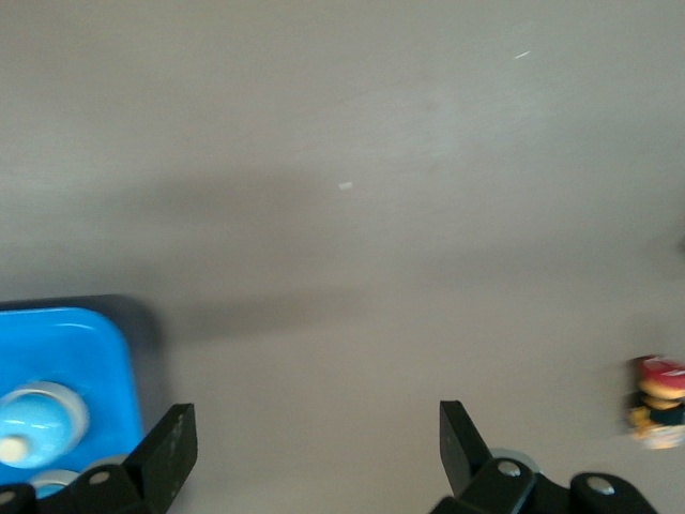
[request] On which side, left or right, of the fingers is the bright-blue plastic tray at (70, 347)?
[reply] left
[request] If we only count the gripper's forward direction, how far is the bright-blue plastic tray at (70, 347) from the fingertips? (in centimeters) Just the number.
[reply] 16.8
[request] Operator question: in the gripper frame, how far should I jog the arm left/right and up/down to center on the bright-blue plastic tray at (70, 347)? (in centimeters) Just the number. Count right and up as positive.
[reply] -21.0, -3.1
